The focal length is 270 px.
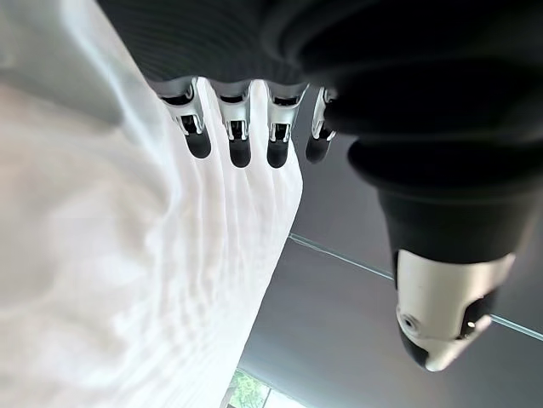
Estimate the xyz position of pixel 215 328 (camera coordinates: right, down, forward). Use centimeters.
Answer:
(-11.2, 24.9, 52.2)

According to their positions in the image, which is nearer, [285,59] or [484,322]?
[285,59]

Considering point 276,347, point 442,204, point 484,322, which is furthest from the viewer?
point 276,347

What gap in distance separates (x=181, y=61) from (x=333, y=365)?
1735mm

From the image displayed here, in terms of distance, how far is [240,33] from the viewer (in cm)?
6.4

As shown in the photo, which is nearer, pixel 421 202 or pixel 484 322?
pixel 421 202

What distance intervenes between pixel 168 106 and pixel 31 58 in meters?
0.09

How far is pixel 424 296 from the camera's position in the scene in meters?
0.09

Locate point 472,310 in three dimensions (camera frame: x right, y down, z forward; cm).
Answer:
(6.6, 3.5, 8.5)

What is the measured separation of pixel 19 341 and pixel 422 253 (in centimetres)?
23.3

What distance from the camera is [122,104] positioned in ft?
0.58

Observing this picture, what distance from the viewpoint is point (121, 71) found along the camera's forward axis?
17.0cm

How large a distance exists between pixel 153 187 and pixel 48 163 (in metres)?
0.07

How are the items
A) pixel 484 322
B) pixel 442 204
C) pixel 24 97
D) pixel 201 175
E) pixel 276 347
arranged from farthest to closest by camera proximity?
pixel 276 347, pixel 201 175, pixel 24 97, pixel 484 322, pixel 442 204

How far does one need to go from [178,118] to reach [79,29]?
81 millimetres

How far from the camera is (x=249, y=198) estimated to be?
453 millimetres

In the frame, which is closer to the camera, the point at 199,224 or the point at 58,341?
the point at 58,341

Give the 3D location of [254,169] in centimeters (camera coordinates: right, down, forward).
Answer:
(-2.7, -5.6, 43.2)

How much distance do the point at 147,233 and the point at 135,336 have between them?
103mm

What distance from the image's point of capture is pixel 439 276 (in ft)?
0.26

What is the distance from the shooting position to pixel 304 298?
5.012ft

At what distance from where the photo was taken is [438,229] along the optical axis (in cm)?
7.0

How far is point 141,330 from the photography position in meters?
0.25
